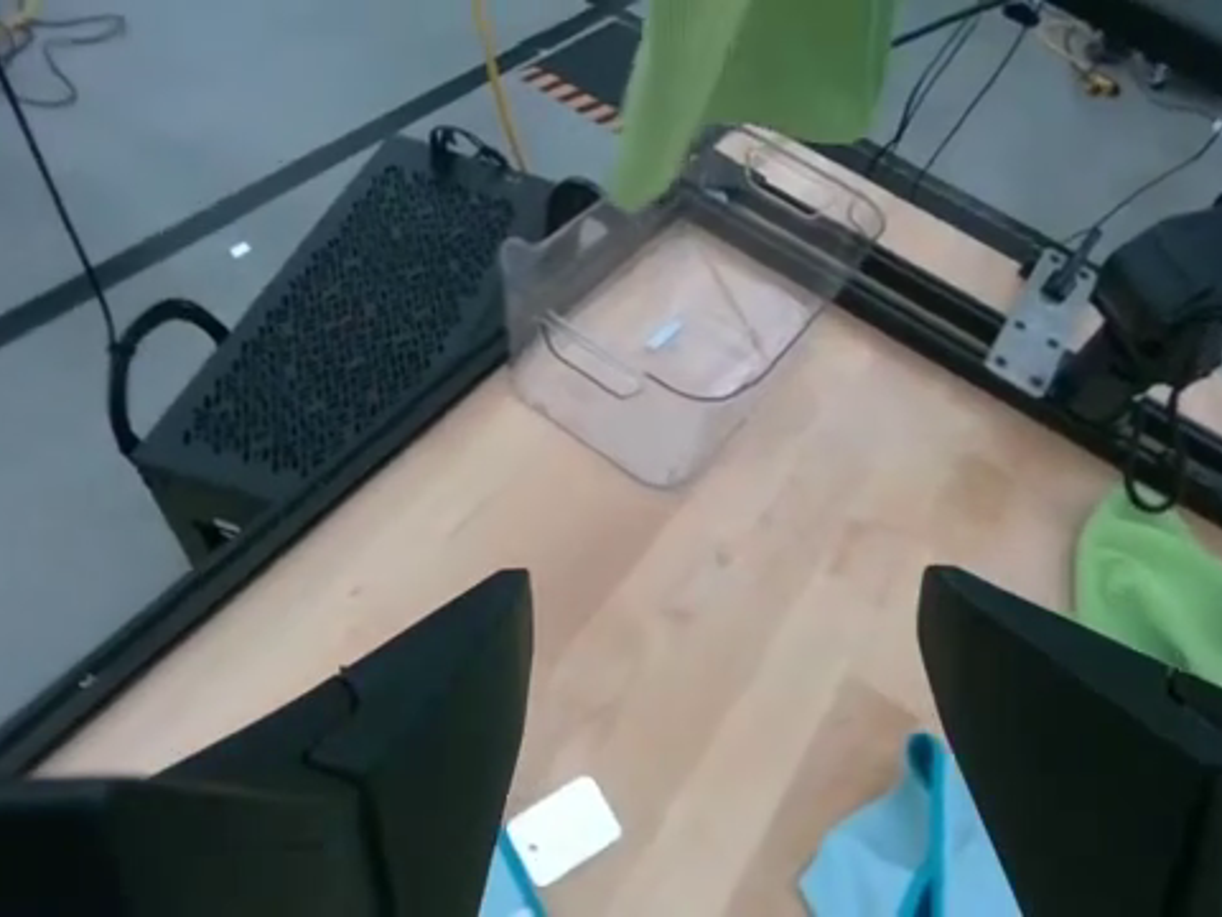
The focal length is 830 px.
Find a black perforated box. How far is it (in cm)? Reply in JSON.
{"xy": [334, 373], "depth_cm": 88.0}
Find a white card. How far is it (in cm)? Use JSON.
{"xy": [561, 831], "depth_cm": 40.7}
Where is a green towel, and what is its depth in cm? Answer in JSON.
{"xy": [1167, 599], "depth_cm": 52.8}
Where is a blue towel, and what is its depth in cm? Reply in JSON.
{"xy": [907, 862], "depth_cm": 40.2}
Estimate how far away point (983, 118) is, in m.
2.650
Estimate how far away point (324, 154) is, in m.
1.935
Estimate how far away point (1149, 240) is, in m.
0.580
